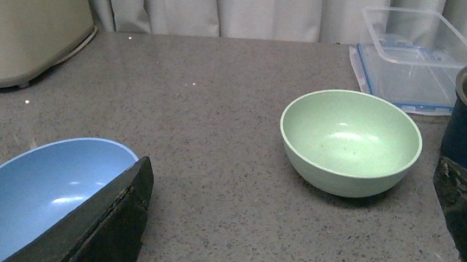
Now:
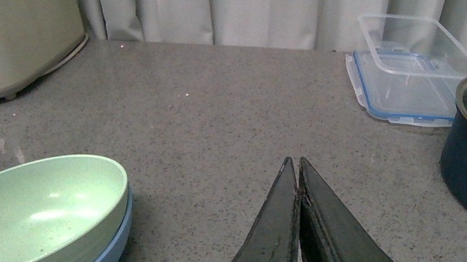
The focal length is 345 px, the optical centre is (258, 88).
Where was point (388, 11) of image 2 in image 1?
[392, 5]
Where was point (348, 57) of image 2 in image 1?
[351, 49]
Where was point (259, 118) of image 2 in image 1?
[264, 106]
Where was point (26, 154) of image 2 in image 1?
[40, 139]
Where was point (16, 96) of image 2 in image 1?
[29, 84]
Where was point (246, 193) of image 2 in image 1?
[252, 176]
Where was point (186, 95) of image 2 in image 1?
[193, 84]
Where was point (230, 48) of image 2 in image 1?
[235, 40]
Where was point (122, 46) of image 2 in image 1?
[130, 37]
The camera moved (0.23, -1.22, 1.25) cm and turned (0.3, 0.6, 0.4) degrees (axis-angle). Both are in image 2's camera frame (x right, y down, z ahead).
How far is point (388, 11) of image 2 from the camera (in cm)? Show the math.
Match in image 1: (392, 5)
Lens distortion: small
With the camera's turn undone = (392, 5) rotated by (-0.3, -0.6, -0.4) degrees = (387, 6)
Disparity in y = 6 − 11 = -5 px, too small to triangulate
Depth by eye ≈ 62.9 cm
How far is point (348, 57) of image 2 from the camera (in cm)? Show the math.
Match in image 1: (351, 49)
Lens distortion: small
With the camera's turn undone = (351, 49) rotated by (-0.3, -0.6, -0.4) degrees = (347, 50)
Disparity in y = 50 − 57 = -7 px, too small to triangulate
Depth by eye ≈ 57.3 cm
